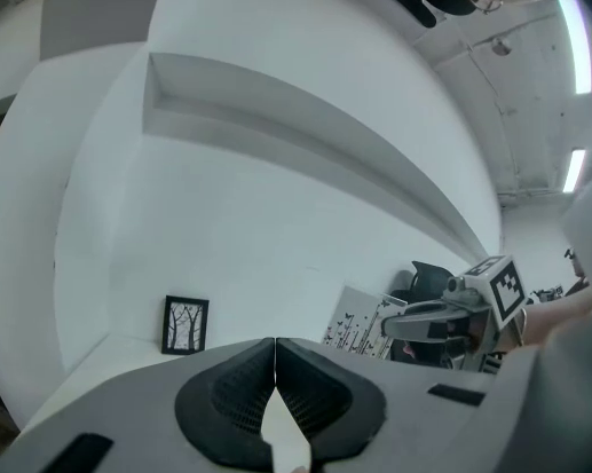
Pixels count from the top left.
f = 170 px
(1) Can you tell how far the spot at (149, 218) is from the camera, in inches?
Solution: Approximately 13.6 inches.
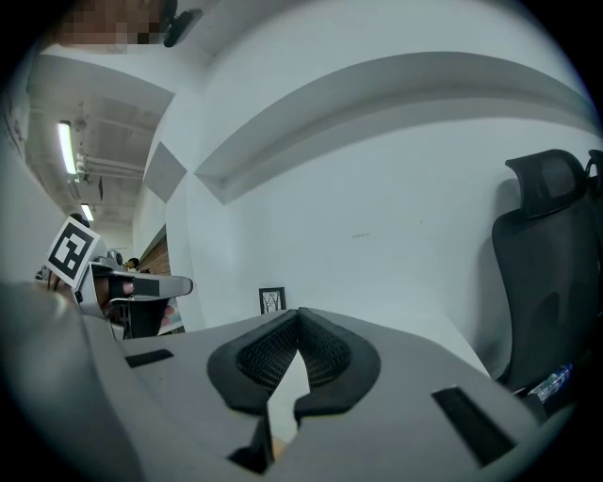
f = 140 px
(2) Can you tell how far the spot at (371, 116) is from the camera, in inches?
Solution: Approximately 13.8 inches.
